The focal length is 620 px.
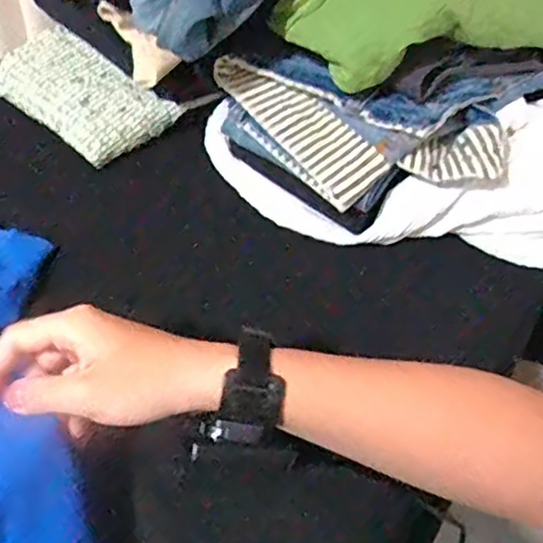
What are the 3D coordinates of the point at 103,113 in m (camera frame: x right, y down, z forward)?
(-0.165, -0.155, 0.586)

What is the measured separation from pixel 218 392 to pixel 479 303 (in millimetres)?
351

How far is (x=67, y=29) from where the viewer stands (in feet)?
2.091

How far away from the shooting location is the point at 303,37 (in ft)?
1.646

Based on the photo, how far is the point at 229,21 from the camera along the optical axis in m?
0.454

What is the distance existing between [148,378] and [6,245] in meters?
0.224

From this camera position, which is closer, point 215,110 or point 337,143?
point 337,143

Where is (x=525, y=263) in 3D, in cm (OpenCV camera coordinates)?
(23.7, -0.9, 58.4)

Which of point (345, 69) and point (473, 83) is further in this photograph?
point (473, 83)

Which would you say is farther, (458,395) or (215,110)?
(215,110)

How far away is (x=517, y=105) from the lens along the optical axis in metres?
0.595

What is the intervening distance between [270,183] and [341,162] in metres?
0.087

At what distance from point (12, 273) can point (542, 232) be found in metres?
0.461

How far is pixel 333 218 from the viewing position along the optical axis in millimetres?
562

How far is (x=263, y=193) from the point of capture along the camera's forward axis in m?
0.580

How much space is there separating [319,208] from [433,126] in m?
0.128

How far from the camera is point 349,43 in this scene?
0.485 metres

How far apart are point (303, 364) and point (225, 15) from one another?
0.264m

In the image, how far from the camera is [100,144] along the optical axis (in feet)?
1.891

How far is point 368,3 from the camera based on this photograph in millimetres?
479

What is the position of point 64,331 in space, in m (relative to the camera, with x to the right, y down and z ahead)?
(-0.123, 0.035, 0.369)

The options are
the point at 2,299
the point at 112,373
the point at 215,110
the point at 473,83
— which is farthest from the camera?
the point at 215,110

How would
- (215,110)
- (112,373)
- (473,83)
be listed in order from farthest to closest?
(215,110)
(473,83)
(112,373)
